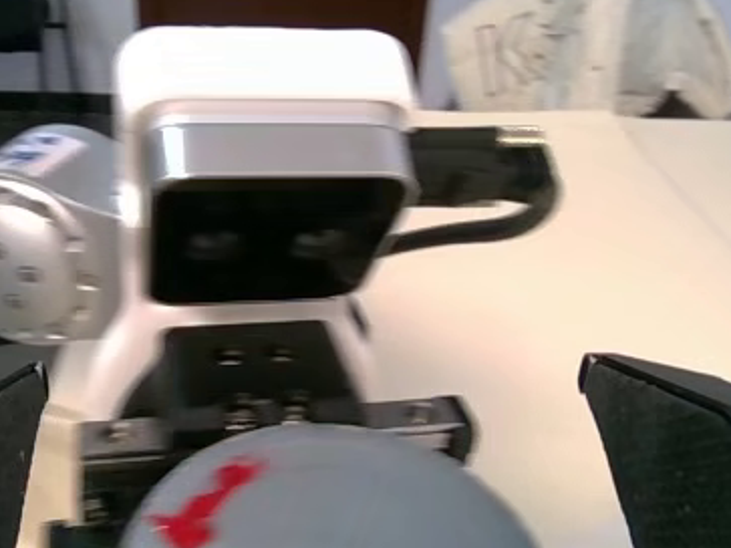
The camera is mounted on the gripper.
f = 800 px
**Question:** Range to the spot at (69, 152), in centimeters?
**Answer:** 23.4 cm

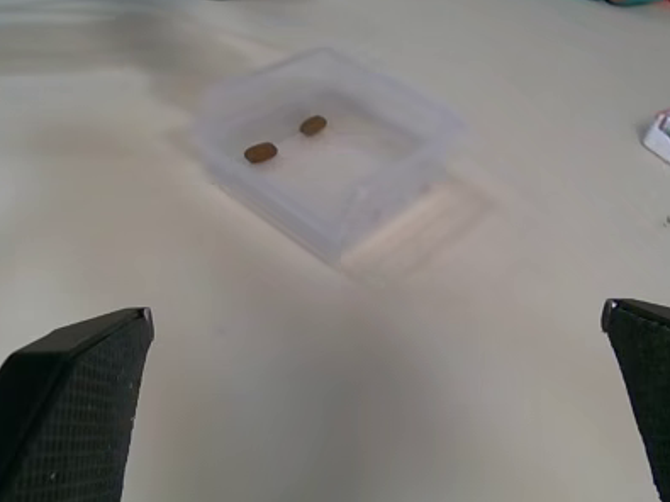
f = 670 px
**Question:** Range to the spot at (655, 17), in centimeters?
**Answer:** 63.7 cm

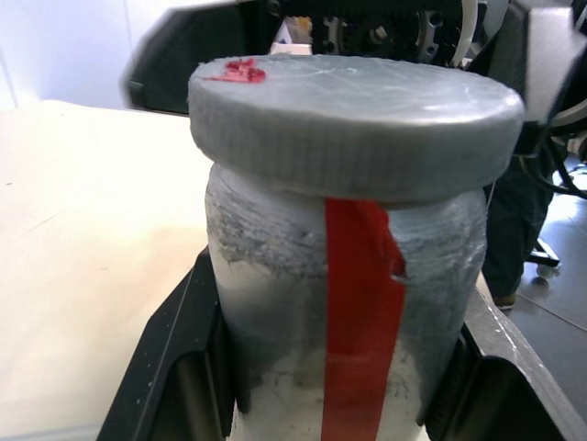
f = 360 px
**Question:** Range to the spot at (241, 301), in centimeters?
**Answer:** 5.9 cm

